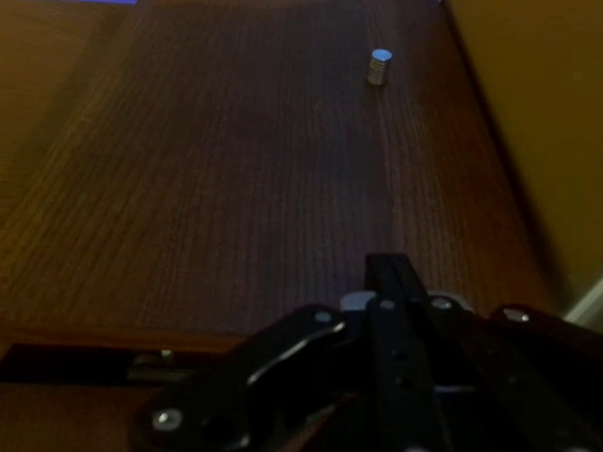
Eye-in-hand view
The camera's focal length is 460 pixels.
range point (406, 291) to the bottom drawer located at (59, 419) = 14.8 centimetres.
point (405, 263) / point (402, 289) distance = 2.0 centimetres.
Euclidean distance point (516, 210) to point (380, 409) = 21.6 centimetres.
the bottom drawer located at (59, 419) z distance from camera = 18.4 centimetres.
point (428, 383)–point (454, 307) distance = 4.2 centimetres.
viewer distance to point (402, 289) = 13.6 centimetres.
